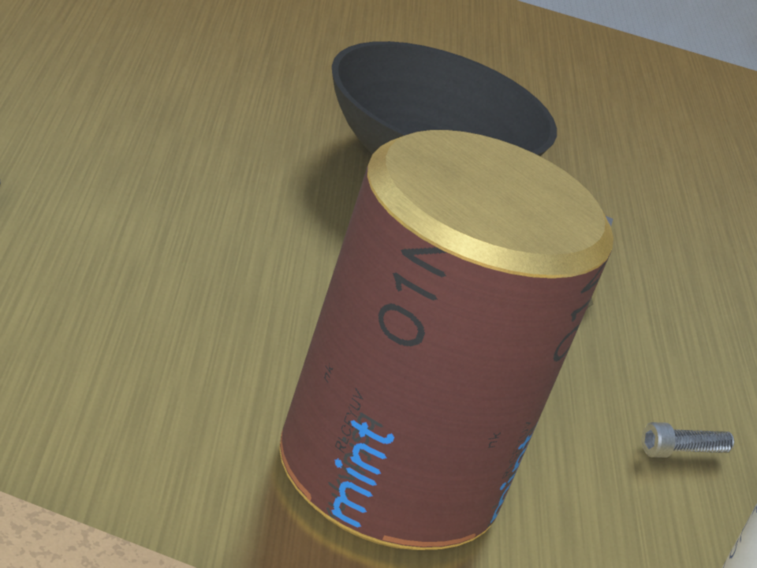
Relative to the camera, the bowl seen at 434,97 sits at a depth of 73 centimeters.
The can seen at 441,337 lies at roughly 43 centimeters from the camera.
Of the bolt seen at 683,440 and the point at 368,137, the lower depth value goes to the bolt seen at 683,440.
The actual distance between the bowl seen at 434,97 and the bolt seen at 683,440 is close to 24 centimeters.
